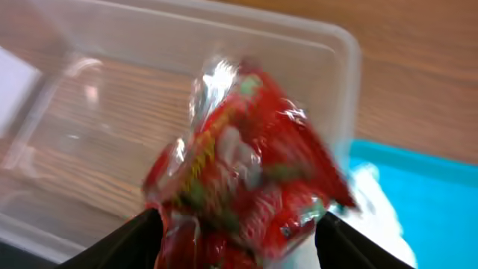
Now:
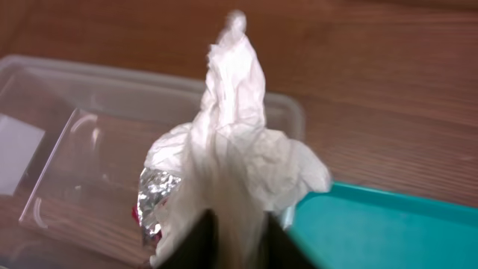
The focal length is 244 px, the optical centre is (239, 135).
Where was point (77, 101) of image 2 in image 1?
[77, 41]
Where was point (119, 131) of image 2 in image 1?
[124, 78]
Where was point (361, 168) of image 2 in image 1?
[396, 131]
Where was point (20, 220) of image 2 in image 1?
[8, 168]
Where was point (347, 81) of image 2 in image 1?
[383, 37]
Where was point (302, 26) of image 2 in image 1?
out of view
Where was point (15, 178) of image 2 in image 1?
[3, 120]
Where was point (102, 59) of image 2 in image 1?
out of view
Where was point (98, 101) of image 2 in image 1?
[102, 39]
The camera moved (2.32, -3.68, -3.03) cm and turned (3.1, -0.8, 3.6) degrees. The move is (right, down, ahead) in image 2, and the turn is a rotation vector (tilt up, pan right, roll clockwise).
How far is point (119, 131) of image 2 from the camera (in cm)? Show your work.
Same point in image 1: (124, 78)
Lens distortion: small
Corrected for the turn = (124, 78) rotated by (-3.1, 0.8, -3.6) degrees = (126, 99)
Parallax in y = 99 - 131 = -32 px
Pixels from centre = 99 - 135 = -36 px
Depth = (focal length · move down - pixels from centre · move ahead) / parallax = (244 · (-3.68) - (-36) · (-3.03)) / (-32) = (-897.92 - 109.08) / (-32) = -1007 / (-32) = 31.5 cm
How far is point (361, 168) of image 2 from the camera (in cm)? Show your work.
Same point in image 1: (396, 131)
Lens distortion: small
Corrected for the turn = (396, 131) rotated by (-3.1, 0.8, -3.6) degrees = (401, 134)
Parallax in x = 401 - 361 = 40 px
Pixels from centre = 401 - 239 = 162 px
Depth = (focal length · move right - pixels from centre · move ahead) / parallax = (244 · 2.32 - 162 · (-3.03)) / 40 = (566.08 - (-490.86)) / 40 = 1056.94 / 40 = 26.4 cm
